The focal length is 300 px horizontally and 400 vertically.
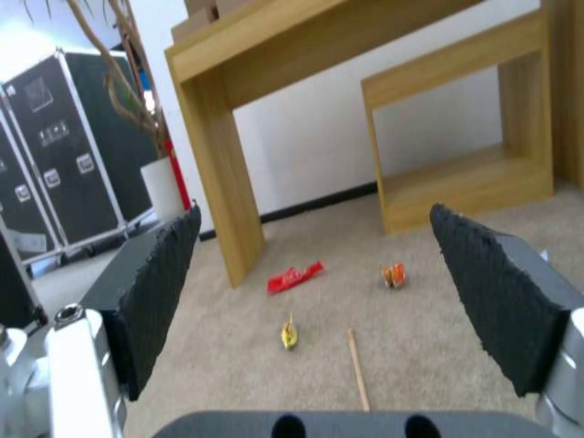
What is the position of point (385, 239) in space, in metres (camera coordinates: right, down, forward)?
(0.374, 0.064, 1.174)

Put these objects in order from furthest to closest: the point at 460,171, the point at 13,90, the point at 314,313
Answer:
the point at 13,90 > the point at 460,171 > the point at 314,313

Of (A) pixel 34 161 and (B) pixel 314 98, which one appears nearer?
(B) pixel 314 98

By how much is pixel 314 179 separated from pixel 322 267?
27.13 inches

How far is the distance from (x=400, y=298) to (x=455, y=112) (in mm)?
968

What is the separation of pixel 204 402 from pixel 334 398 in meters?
0.363

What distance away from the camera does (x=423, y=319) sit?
2.528 ft

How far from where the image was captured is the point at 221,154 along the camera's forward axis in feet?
4.306

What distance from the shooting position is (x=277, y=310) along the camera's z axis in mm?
1035

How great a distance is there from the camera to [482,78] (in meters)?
1.393

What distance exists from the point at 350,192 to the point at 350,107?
355mm

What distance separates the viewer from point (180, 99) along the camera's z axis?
1112 mm

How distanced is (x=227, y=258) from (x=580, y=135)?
51.46 inches

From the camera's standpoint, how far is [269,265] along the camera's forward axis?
4.434ft

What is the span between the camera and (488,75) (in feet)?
4.545

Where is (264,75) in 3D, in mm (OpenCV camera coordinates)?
(-131, -503, 1365)

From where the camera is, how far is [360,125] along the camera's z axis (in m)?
1.606

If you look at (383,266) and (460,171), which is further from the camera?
(460,171)

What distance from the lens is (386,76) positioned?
1.071 meters

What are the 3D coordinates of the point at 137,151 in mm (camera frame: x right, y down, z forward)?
(-1515, -495, 2832)

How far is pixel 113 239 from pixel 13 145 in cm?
97.3

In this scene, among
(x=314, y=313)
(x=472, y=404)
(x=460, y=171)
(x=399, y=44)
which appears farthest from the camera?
(x=399, y=44)

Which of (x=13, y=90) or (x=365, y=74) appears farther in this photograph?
(x=13, y=90)
